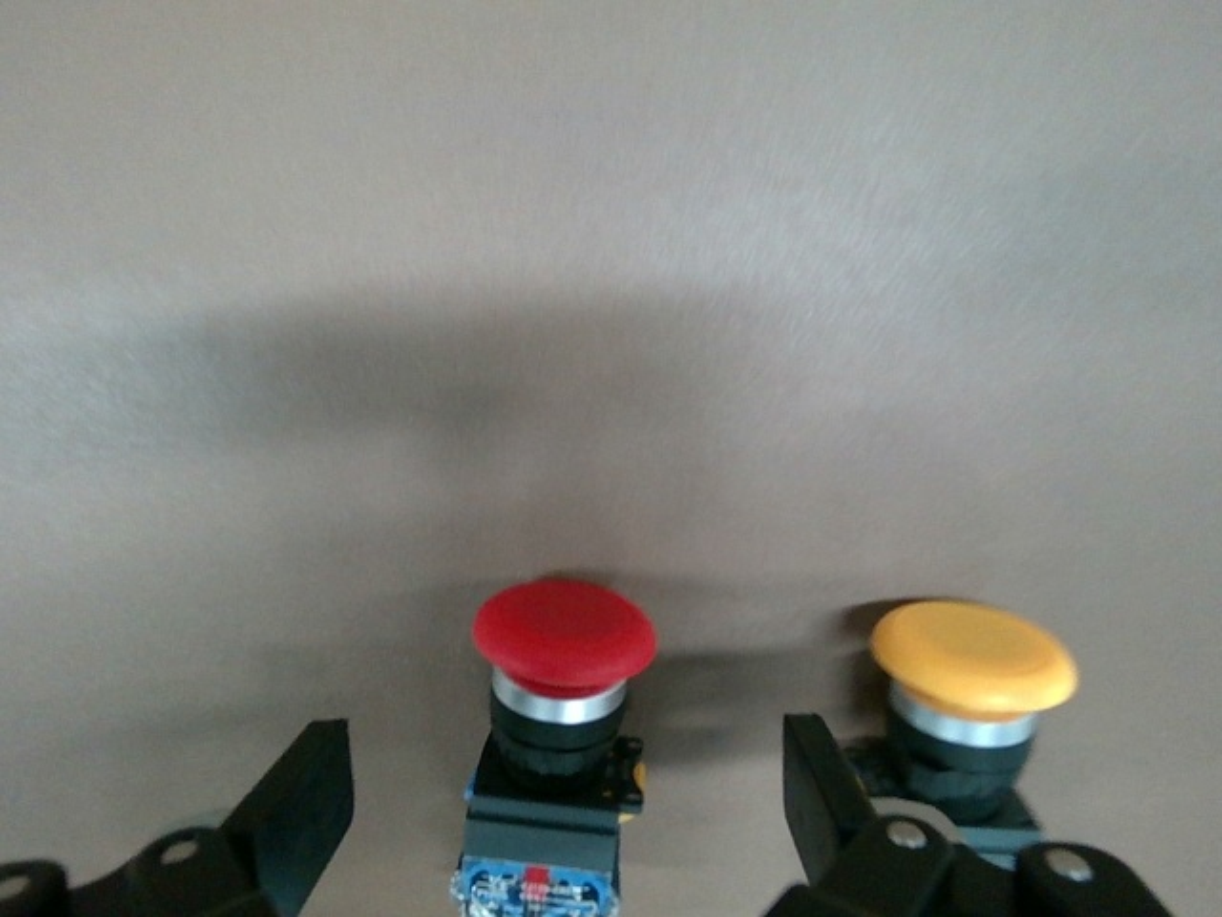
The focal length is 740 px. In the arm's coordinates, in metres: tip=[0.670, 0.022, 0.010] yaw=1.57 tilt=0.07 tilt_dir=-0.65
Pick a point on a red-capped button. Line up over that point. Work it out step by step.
Red-capped button: at (564, 661)
Spot straight below the gripper: (567, 730)
Offset right in the image ≈ 0.001 m
Offset up in the image ≈ 0.021 m
Image right, in the arm's axes = (cos(yaw), sin(yaw)) = (cos(1.57), sin(1.57)) = (0.001, 1.000)
Image up, in the arm's axes = (-sin(yaw), cos(yaw)) = (-1.000, 0.001)
Move = offset right × image right + offset up × image up = 0.001 × (0.001, 1.000) + 0.021 × (-1.000, 0.001) = (-0.021, 0.001) m
New position = tip + move = (0.670, 0.022) + (-0.021, 0.001) = (0.649, 0.023) m
Length of the move = √((-0.021)² + 0.001²) = 0.021 m
Already lined up (within 0.02 m)? 0.021 ≥ 0.02, so no
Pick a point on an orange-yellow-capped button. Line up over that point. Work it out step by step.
Orange-yellow-capped button: at (974, 669)
Spot straight below the gripper: (567, 730)
Offset right in the image ≈ 0.086 m
Offset up in the image ≈ 0.018 m
Image right, in the arm's axes = (cos(yaw), sin(yaw)) = (cos(1.57), sin(1.57)) = (0.001, 1.000)
Image up, in the arm's axes = (-sin(yaw), cos(yaw)) = (-1.000, 0.001)
Move = offset right × image right + offset up × image up = 0.086 × (0.001, 1.000) + 0.018 × (-1.000, 0.001) = (-0.018, 0.086) m
New position = tip + move = (0.670, 0.022) + (-0.018, 0.086) = (0.652, 0.108) m
Length of the move = √((-0.018)² + 0.086²) = 0.088 m
Already lined up (within 0.02 m)? 0.088 ≥ 0.02, so no
